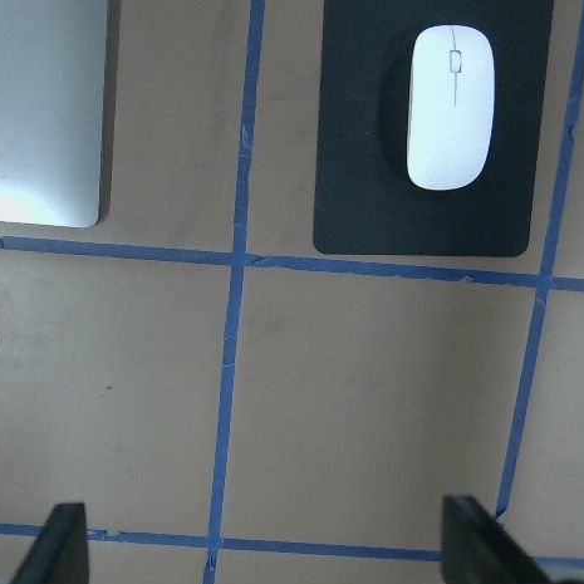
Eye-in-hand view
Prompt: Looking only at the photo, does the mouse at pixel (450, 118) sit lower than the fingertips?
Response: no

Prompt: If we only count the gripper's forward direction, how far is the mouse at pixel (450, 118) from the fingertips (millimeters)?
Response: 259

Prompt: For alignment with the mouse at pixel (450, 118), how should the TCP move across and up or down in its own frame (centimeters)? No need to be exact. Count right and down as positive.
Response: [+15, -16]

